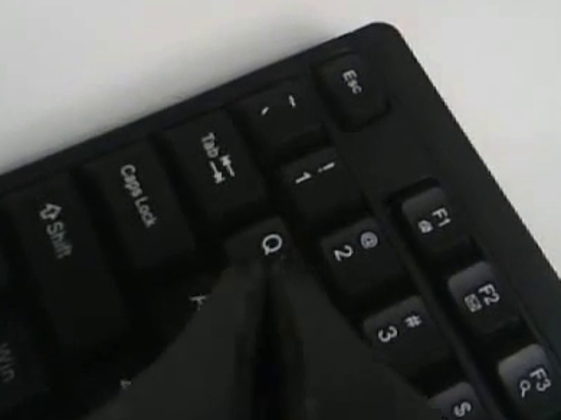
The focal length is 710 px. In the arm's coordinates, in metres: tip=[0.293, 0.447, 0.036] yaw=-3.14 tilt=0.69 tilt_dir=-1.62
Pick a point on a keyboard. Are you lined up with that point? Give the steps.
Keyboard: pixel (16, 301)
Spot straight below the gripper: (249, 362)
Error right in the image: about -0.049 m
Error up in the image: about 0.011 m
Image right, in the arm's axes = (cos(yaw), sin(yaw)) = (cos(-3.14), sin(-3.14)) = (-1.000, -0.002)
Image up, in the arm's axes = (-sin(yaw), cos(yaw)) = (0.002, -1.000)
Move = error right * image right + error up * image up = -0.049 * (-1.000, -0.002) + 0.011 * (0.002, -1.000) = (0.049, -0.011) m
Target = tip + move = (0.293, 0.447) + (0.049, -0.011) = (0.342, 0.436) m
Distance to move = sqrt(0.049^2 + (-0.011)^2) = 0.050 m
Lined up (within 0.02 m)? 0.050 >= 0.02, so no
